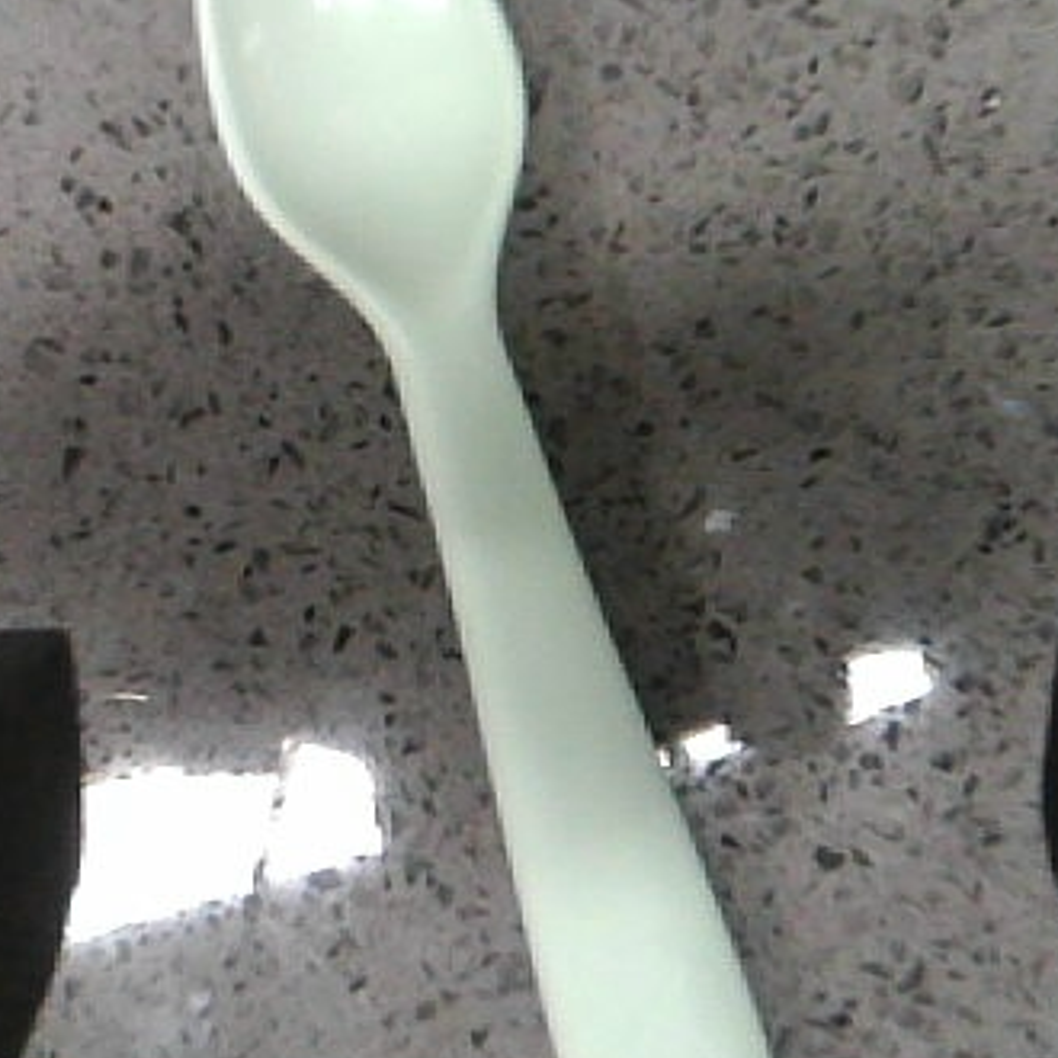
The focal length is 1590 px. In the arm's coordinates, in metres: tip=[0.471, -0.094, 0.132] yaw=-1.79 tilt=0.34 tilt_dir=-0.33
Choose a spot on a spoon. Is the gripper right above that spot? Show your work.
Spoon: at (408, 286)
Going straight down, the gripper lands at: (529, 570)
Offset right in the image: about -0.014 m
Offset up in the image: about 0.031 m
Image right, in the arm's axes = (cos(yaw), sin(yaw)) = (cos(-1.79), sin(-1.79)) = (-0.217, -0.976)
Image up, in the arm's axes = (-sin(yaw), cos(yaw)) = (0.976, -0.217)
Move = offset right * image right + offset up * image up = -0.014 * (-0.217, -0.976) + 0.031 * (0.976, -0.217) = (0.033, 0.007) m
Goal = tip + move = (0.471, -0.094) + (0.033, 0.007) = (0.504, -0.087) m
Length of the move = sqrt(0.033^2 + 0.007^2) = 0.034 m
Lined up (within 0.02 m)? 0.034 >= 0.02, so no
